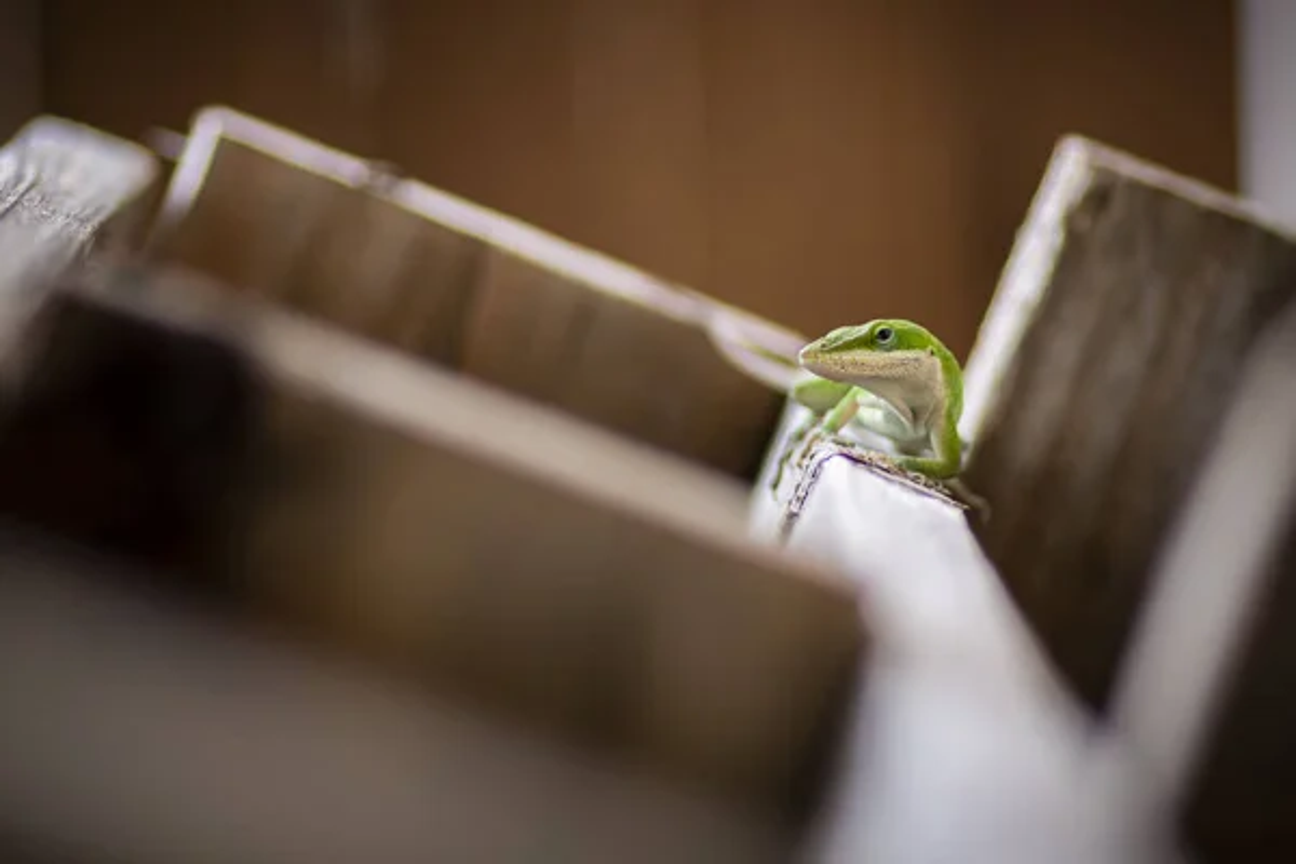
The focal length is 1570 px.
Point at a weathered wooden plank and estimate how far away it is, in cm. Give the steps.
Position in the image: (463, 290)
Opposite edges: (178, 173), (774, 413)
Apparent size = sqrt((774 - 178)^2 + (413 - 173)^2) = 643 px
Actual size: about 7.9 cm
Distance from the camera = focal length * actual size / apparent size = 1570 * 7.9 / 643 = 19.3 cm
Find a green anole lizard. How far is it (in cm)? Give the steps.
Position in the image: (884, 396)
Opposite edges: (754, 348), (964, 443)
Apparent size = sqrt((964 - 754)^2 + (443 - 348)^2) = 230 px
Actual size: about 3.1 cm
Distance from the camera = focal length * actual size / apparent size = 1570 * 3.1 / 230 = 21.2 cm
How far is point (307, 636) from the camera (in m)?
0.100
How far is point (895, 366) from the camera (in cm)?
20.9
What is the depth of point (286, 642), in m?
0.100
